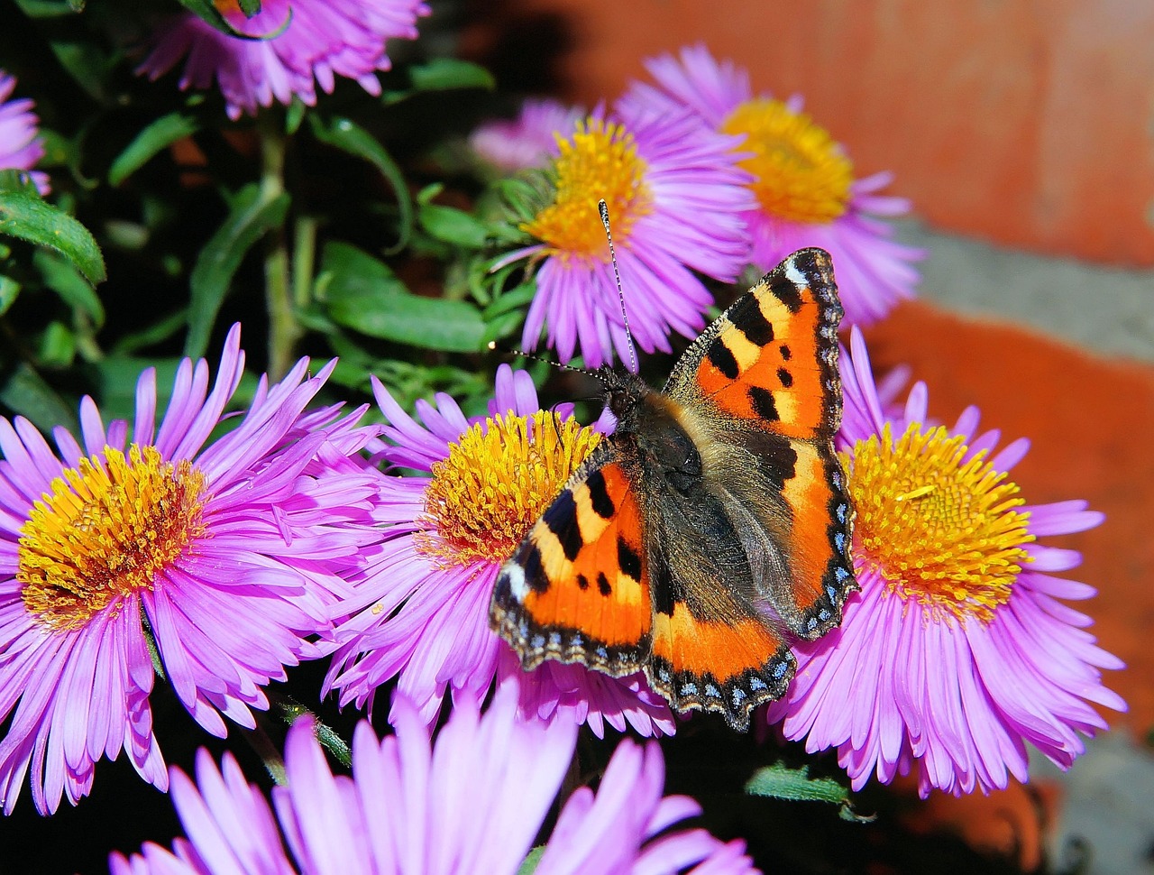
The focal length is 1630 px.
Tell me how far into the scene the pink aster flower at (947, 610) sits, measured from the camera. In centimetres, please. 16.3
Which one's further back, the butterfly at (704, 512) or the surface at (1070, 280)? surface at (1070, 280)
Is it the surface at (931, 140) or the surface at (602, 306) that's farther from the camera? surface at (931, 140)
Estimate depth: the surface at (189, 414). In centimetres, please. 15.8
